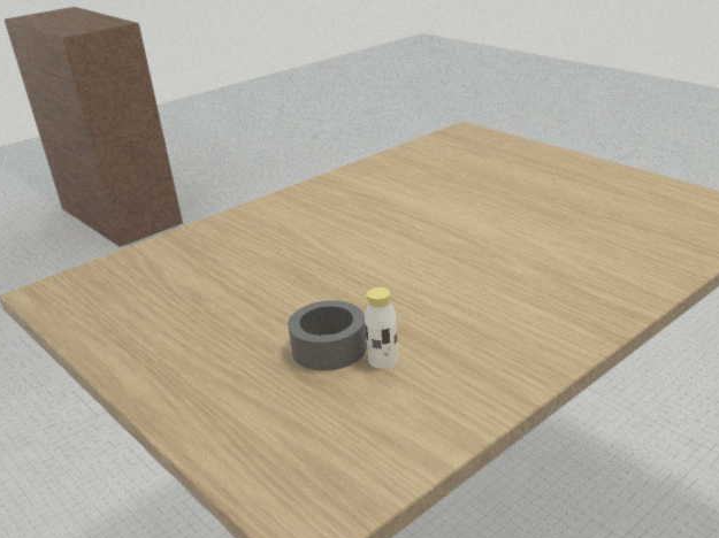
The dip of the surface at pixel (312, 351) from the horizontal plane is 90°.
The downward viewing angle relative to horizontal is 29°.
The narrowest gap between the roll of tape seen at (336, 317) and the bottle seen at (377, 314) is 0.9 centimetres.
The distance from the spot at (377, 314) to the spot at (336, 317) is 12.3 centimetres.
